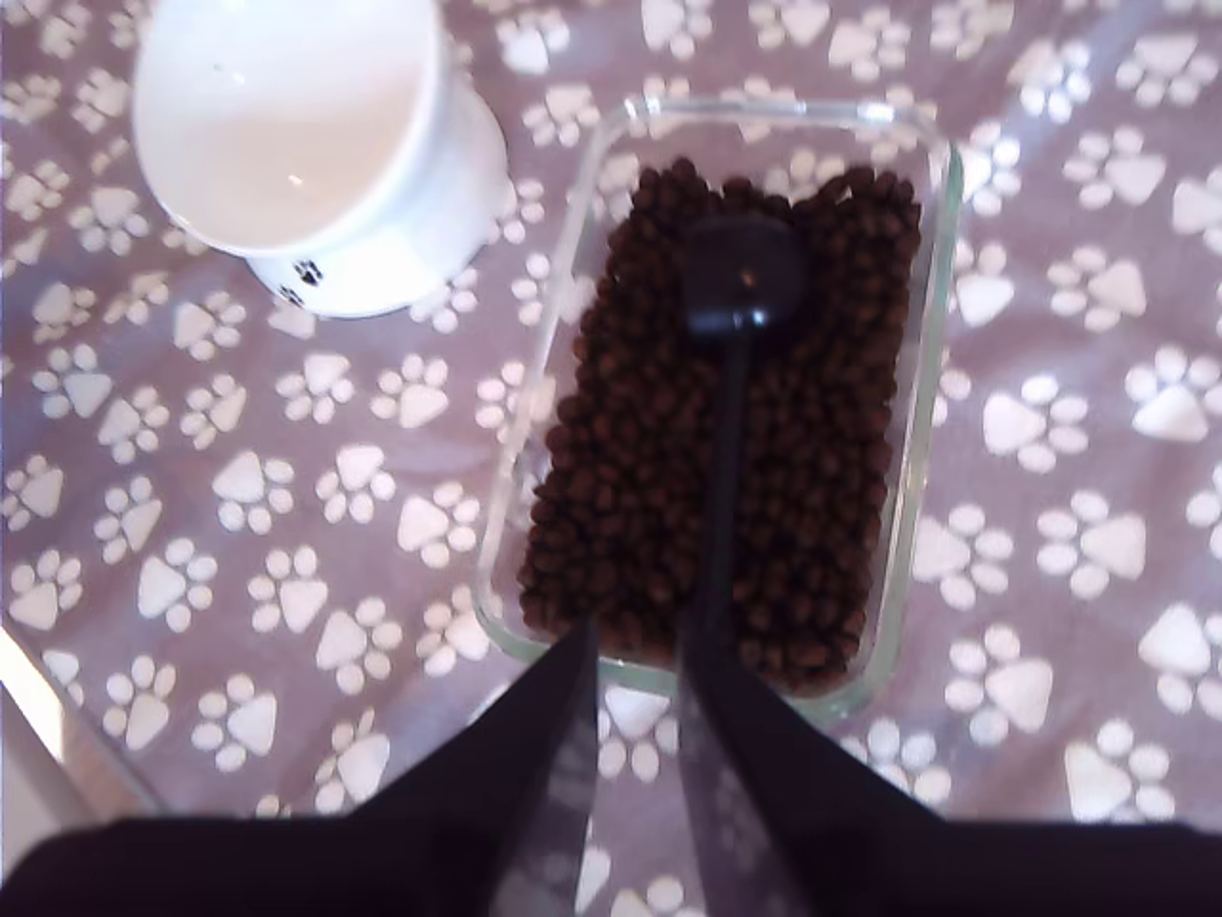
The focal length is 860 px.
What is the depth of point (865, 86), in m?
0.34
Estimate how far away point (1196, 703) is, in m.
0.25
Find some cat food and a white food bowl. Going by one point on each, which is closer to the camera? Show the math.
Cat food: pixel (631, 440), depth ≈ 27.0 cm
White food bowl: pixel (289, 115), depth ≈ 32.4 cm
Compare the depths: 27.0 < 32.4
Answer: cat food
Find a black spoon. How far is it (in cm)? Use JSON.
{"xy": [743, 277], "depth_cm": 25.7}
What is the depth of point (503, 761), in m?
0.09
